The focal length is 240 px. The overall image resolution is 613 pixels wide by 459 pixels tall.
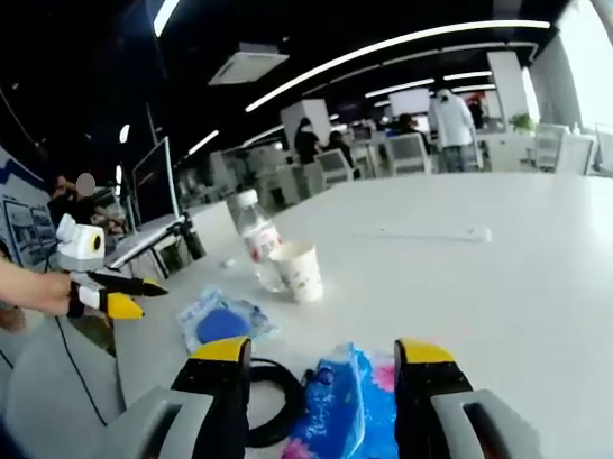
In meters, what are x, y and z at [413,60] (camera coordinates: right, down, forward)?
(2.326, -3.845, 3.909)

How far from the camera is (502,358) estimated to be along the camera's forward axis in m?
0.14

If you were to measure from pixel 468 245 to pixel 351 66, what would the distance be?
17.732 feet

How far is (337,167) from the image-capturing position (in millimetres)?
3110

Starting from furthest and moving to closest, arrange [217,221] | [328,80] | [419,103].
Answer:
[328,80] → [419,103] → [217,221]

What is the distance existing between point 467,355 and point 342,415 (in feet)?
0.45

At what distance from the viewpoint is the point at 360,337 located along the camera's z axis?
0.827 feet

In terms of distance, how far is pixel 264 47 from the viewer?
2475mm

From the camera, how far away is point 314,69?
371.7 cm

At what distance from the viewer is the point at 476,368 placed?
152 millimetres

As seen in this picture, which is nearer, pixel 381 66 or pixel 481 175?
pixel 481 175

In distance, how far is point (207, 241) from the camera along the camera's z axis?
200.2 cm

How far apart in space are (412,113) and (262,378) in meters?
3.50

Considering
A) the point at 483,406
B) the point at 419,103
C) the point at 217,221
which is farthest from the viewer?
the point at 419,103

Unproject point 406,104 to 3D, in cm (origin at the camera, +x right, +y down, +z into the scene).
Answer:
(138.3, -177.0, 278.9)

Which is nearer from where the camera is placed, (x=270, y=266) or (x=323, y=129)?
(x=270, y=266)

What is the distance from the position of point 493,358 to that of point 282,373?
0.722ft

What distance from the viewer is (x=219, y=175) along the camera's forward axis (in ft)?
16.17

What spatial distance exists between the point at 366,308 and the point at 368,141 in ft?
11.85

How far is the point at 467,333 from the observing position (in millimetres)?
195

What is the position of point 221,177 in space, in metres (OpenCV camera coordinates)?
(-1.885, -1.150, 4.955)

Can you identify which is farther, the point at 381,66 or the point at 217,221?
the point at 381,66

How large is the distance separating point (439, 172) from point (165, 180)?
279.7 cm
